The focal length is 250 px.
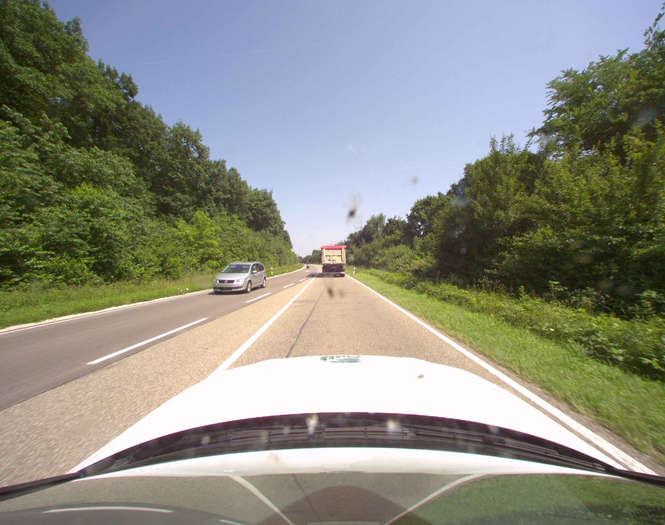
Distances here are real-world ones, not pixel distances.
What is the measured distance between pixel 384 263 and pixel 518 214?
72.2ft

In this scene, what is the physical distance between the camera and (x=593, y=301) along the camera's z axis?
6.81 metres

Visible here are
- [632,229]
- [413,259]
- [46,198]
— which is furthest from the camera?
[413,259]

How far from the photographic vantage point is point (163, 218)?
32.0 meters

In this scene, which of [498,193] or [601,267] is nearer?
[601,267]

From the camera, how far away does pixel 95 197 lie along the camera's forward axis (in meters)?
12.4

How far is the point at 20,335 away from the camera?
567cm

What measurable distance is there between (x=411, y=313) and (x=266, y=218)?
193 ft

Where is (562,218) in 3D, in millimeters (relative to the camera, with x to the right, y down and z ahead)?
(9642, -1808, 10664)

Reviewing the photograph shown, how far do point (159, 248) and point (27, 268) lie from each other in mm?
11255

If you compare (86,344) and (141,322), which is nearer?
(86,344)

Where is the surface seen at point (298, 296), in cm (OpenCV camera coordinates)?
(-181, 164, 1162)

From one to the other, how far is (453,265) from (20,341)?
17311 mm

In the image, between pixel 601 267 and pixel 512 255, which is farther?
pixel 512 255

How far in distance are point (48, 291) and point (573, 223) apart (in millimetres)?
20913

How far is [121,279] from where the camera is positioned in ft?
45.6

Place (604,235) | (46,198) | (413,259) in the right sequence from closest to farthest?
(604,235)
(46,198)
(413,259)

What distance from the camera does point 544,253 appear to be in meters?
9.33

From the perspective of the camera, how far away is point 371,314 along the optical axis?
7.48m

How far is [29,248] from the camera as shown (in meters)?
9.54

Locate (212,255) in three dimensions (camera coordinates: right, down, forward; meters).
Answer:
(-11.88, -0.52, 23.76)

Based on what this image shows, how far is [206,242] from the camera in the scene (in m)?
23.2

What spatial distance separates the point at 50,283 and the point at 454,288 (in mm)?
17023
